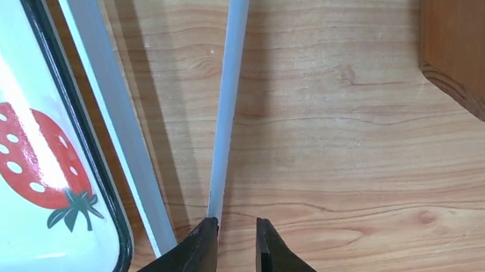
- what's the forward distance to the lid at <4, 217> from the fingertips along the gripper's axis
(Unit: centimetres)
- 1.9 centimetres
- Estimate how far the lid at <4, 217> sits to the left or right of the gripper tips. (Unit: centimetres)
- 11.2 centimetres left
